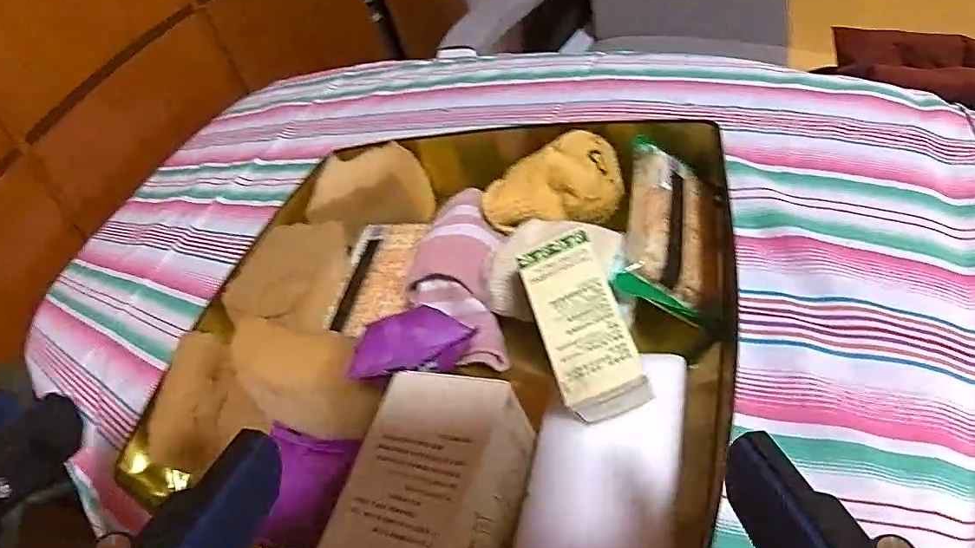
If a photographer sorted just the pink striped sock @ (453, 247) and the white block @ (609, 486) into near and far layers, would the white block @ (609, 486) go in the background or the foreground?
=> The foreground
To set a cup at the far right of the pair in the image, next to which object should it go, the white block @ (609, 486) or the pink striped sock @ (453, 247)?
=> The white block
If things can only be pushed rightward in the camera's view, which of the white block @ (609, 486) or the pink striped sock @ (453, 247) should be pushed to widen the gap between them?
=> The white block
